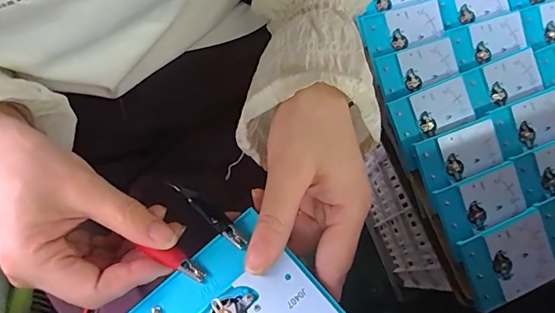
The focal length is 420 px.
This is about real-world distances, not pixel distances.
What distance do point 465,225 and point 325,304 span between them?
384 millimetres

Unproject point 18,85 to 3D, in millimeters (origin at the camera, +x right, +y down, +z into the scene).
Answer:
(-177, -49, 288)

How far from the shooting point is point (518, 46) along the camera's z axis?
0.595 meters

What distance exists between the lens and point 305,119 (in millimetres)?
231

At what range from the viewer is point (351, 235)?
233 mm

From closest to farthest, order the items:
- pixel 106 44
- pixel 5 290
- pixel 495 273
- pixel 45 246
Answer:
pixel 45 246, pixel 106 44, pixel 495 273, pixel 5 290

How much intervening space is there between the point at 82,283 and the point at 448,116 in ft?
1.615

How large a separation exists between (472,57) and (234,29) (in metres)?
0.367

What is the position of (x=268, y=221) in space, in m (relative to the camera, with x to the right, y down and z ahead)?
(-0.005, 0.036, 0.235)

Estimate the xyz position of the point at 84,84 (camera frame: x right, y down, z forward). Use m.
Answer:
(-0.150, -0.056, 0.328)

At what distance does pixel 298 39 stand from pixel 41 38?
0.565 ft

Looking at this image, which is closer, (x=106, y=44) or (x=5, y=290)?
(x=106, y=44)

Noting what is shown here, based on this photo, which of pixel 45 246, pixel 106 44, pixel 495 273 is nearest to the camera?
pixel 45 246

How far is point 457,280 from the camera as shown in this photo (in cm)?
54.6

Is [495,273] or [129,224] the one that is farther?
[495,273]

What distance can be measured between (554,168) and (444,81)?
181 millimetres

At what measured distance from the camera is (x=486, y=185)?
1.751 feet

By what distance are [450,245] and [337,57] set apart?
15.09 inches

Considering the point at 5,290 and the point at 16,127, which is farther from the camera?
the point at 5,290

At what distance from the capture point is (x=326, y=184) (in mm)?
234

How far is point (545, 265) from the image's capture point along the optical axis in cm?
52.9

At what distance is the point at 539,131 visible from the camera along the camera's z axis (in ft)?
1.856

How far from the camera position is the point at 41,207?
230mm
